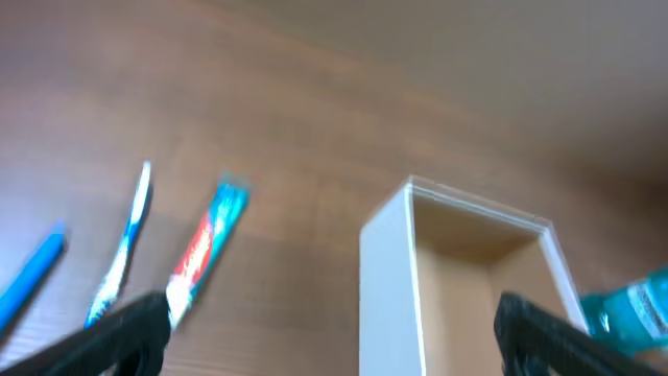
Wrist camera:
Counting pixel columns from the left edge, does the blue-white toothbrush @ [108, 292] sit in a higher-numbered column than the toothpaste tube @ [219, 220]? no
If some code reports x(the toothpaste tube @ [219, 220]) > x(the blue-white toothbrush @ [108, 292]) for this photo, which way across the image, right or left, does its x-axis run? right
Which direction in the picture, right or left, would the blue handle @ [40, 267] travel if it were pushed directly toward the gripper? right
